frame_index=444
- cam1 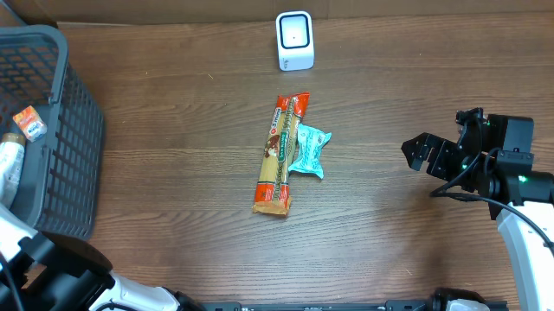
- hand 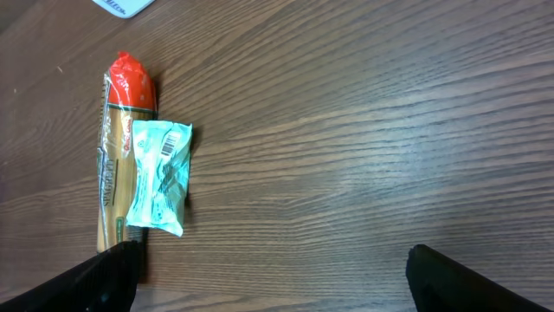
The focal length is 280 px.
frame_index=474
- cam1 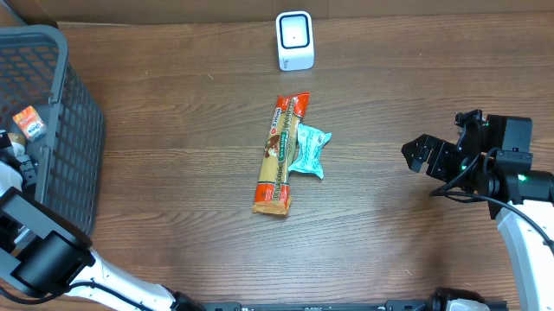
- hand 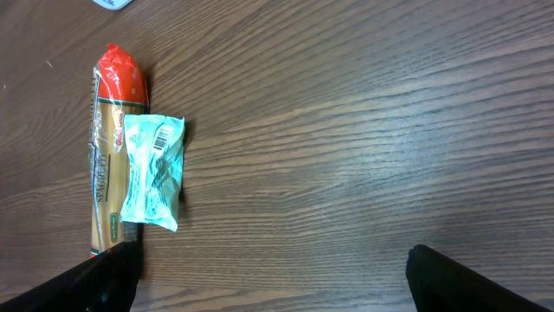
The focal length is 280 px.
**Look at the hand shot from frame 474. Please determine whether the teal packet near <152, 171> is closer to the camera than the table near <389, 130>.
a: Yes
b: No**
b: No

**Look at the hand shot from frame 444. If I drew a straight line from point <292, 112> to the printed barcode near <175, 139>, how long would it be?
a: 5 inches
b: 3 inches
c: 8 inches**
a: 5 inches

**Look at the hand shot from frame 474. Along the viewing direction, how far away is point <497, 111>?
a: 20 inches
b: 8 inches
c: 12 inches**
b: 8 inches

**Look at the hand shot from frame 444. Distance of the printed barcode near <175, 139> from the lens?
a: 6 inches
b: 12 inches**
b: 12 inches

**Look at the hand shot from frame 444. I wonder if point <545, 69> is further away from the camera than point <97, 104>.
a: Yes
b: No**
b: No

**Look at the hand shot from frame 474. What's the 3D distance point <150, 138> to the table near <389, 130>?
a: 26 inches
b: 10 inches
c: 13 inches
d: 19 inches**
b: 10 inches

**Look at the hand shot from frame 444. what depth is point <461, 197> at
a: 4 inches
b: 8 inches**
b: 8 inches

